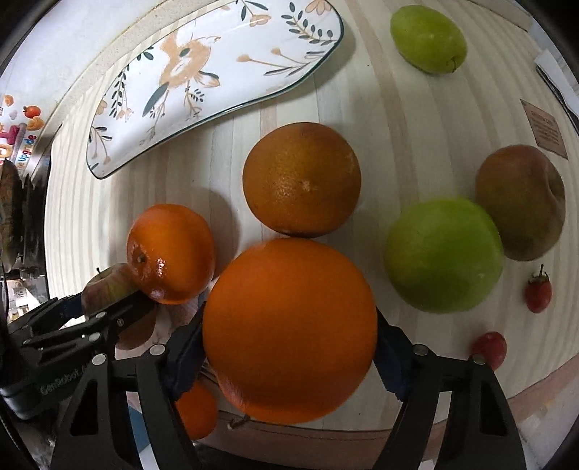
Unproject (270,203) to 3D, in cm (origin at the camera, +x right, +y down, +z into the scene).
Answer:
(-0.7, -1.8, 9.1)

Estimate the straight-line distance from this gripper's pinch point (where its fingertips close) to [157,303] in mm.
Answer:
117

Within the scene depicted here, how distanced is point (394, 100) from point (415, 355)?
14.4 centimetres

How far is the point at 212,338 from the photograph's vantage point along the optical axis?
0.081m

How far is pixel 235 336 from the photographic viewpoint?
2.97 inches

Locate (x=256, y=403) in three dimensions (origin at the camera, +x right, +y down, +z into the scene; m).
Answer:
(-0.012, 0.060, 0.069)

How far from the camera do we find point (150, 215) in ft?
0.354

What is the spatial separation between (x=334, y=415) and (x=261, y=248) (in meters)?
0.142

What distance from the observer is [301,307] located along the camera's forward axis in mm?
76

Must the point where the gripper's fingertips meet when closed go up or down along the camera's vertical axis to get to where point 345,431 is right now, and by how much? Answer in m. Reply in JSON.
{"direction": "down", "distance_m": 0.113}

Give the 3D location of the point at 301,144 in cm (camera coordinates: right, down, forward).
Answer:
(0.5, -4.0, 8.2)

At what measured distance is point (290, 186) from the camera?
0.085 m

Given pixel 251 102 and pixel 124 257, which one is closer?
pixel 251 102

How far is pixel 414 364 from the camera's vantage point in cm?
6.6

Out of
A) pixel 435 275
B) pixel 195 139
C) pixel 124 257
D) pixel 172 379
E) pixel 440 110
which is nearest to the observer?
pixel 172 379

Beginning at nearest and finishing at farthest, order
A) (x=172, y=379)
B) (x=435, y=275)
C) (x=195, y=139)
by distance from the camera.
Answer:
(x=172, y=379)
(x=435, y=275)
(x=195, y=139)

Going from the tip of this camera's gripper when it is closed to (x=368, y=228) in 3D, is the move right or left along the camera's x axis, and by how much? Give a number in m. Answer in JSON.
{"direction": "right", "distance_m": 0.045}

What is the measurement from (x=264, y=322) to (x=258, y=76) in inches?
6.07

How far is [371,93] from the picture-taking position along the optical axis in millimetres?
114

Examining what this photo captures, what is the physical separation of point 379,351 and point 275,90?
14.9 cm

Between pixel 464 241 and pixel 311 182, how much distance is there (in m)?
0.068

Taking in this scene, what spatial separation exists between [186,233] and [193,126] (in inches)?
3.08

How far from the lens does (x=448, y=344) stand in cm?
11.1

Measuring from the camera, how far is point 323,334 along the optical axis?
0.073 metres

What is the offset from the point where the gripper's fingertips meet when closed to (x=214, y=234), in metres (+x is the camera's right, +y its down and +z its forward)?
(-0.051, -0.044, 0.017)

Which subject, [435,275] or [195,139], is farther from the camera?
[195,139]

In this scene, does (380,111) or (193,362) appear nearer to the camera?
(193,362)
